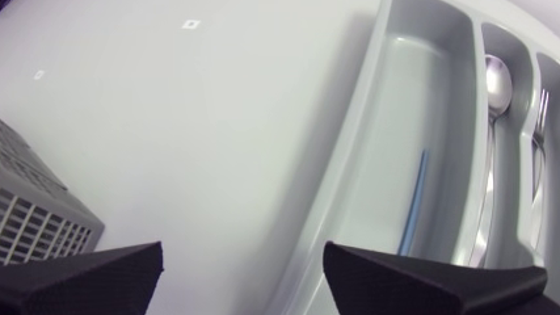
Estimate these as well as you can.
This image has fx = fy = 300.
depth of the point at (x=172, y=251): 19.1 centimeters
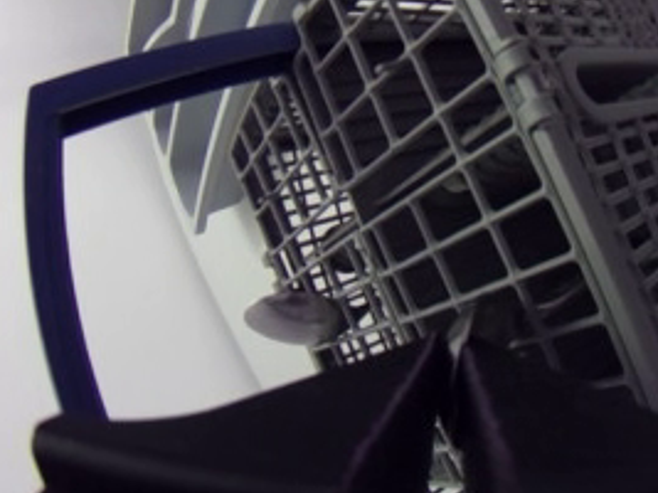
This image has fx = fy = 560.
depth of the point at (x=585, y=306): 11.7 centimeters
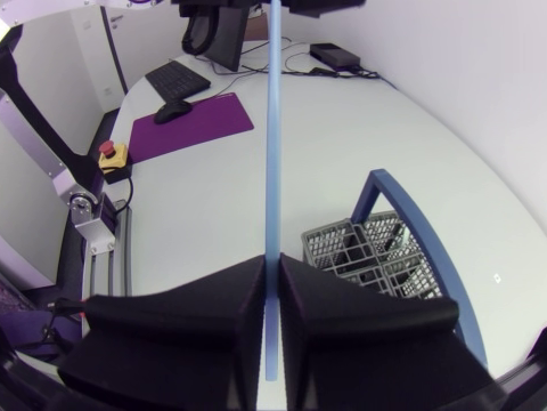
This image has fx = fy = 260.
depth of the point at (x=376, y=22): 74.3 centimeters
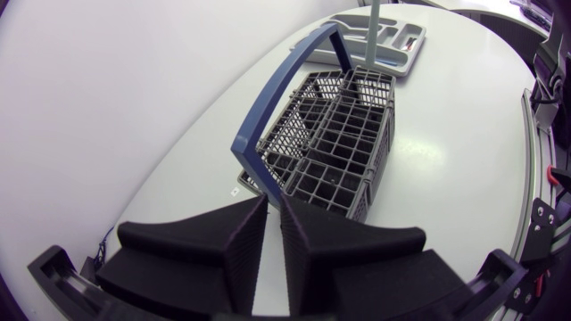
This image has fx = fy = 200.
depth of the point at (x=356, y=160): 20.0 centimeters
